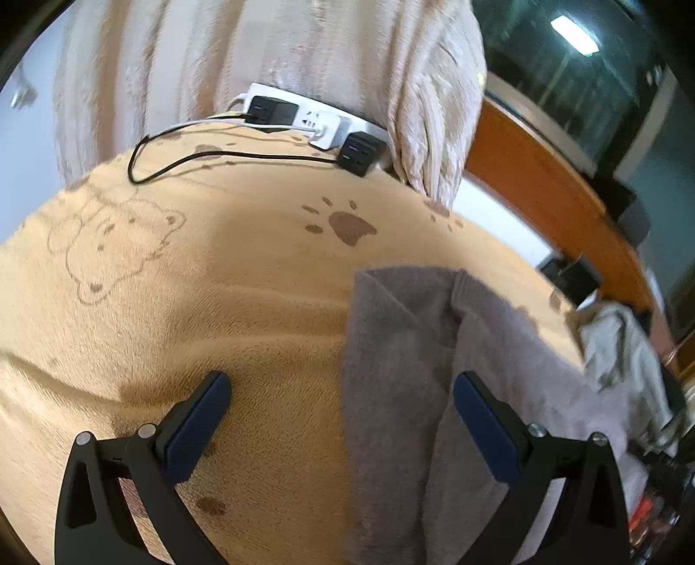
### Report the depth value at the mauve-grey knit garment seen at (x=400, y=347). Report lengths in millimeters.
133 mm.

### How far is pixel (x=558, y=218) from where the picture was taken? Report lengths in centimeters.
28.0 cm.

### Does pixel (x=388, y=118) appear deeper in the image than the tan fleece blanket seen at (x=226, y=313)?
Yes.

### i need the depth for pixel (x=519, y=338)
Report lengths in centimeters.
17.6 cm.

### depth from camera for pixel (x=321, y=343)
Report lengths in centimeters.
14.0 cm.

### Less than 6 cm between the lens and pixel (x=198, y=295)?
No.

